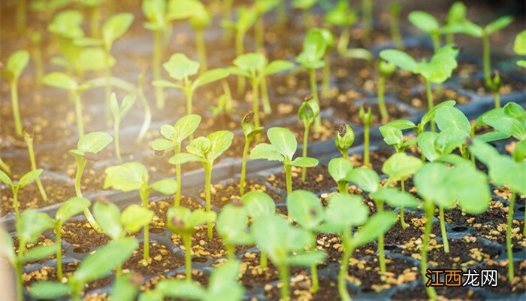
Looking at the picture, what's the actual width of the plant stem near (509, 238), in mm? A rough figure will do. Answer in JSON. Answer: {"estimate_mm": 3}
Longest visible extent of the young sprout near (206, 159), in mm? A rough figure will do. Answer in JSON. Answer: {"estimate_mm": 61}
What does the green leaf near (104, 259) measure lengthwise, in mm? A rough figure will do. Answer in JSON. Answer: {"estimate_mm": 36}
